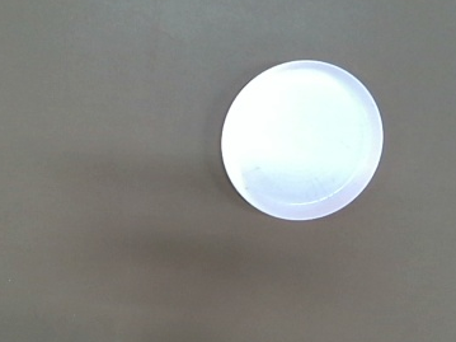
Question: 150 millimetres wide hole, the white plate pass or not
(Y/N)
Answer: N

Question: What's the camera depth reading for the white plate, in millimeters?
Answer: 581

